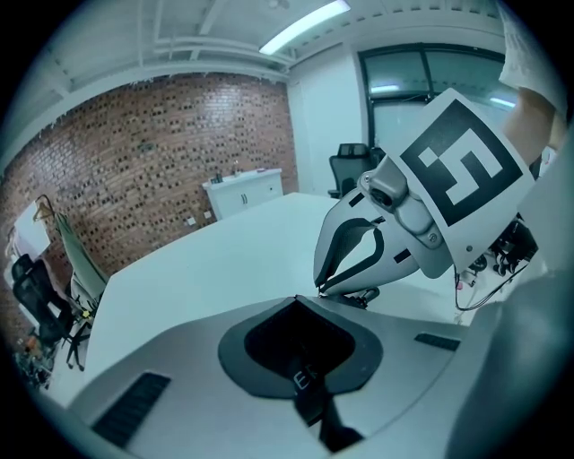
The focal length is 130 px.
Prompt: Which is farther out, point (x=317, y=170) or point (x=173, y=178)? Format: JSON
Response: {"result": "point (x=317, y=170)"}

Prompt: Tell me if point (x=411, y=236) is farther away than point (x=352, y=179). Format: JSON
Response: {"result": false}

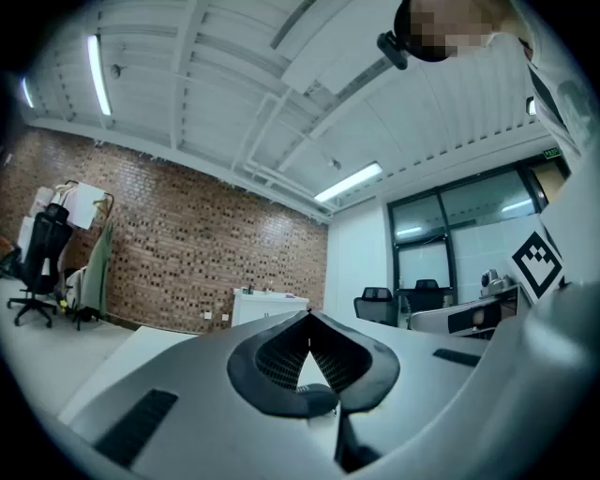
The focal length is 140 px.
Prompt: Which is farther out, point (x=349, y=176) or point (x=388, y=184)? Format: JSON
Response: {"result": "point (x=388, y=184)"}

